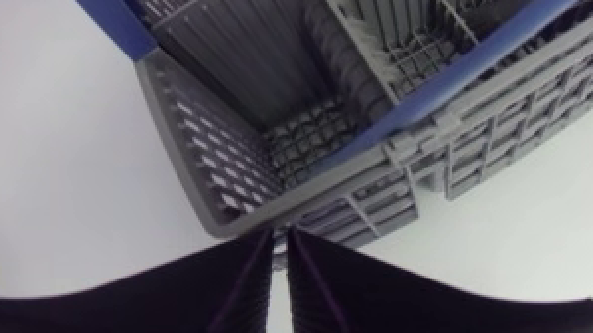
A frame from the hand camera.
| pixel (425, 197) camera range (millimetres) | 216 |
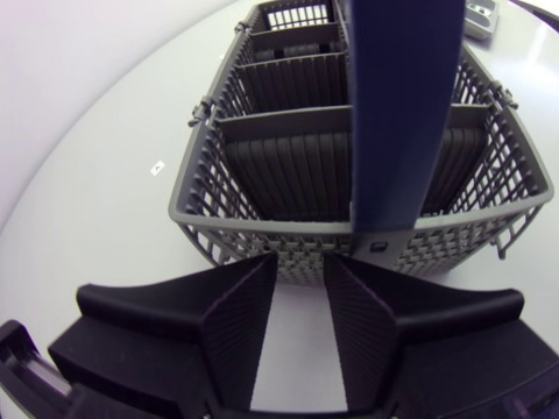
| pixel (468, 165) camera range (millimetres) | 132 |
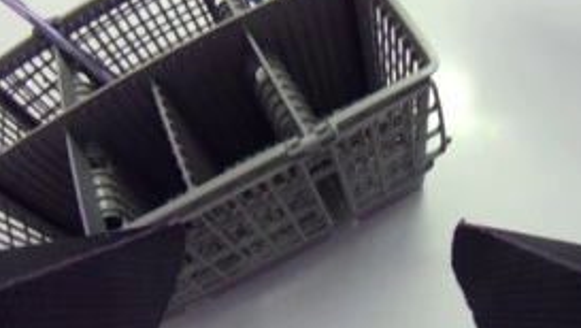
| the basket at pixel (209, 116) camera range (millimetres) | 247 |
